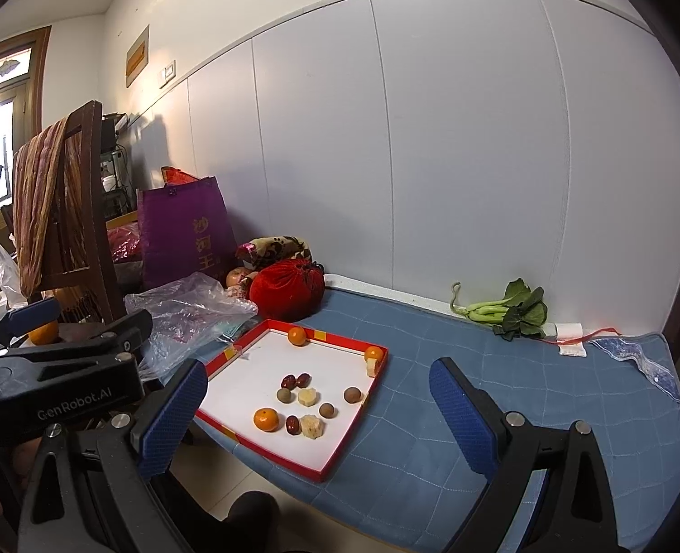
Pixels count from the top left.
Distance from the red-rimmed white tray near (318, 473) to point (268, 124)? 0.798 m
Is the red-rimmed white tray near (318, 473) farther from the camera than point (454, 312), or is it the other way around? point (454, 312)
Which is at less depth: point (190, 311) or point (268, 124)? point (190, 311)
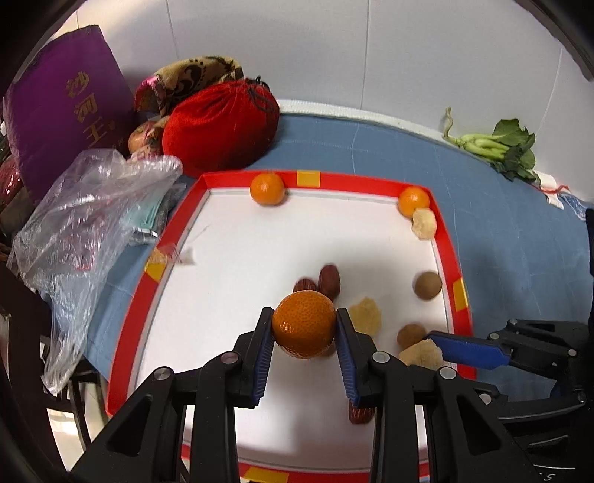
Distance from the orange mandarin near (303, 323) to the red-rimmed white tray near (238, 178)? 0.197 m
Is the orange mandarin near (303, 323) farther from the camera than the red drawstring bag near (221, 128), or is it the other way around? the red drawstring bag
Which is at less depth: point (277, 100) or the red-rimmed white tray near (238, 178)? the red-rimmed white tray near (238, 178)
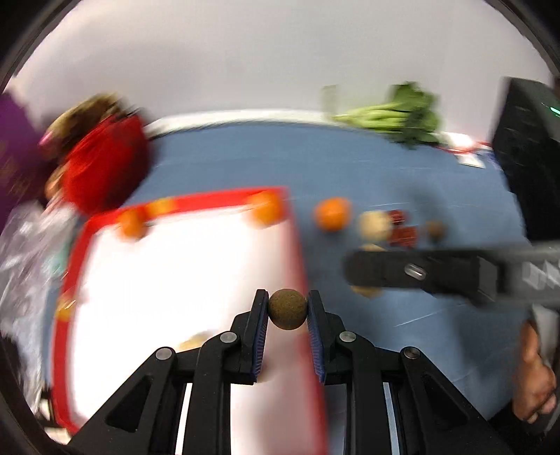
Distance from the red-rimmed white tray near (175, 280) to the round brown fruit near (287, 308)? 0.129 m
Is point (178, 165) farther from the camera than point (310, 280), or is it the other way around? point (178, 165)
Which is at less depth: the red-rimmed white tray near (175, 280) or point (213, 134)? the red-rimmed white tray near (175, 280)
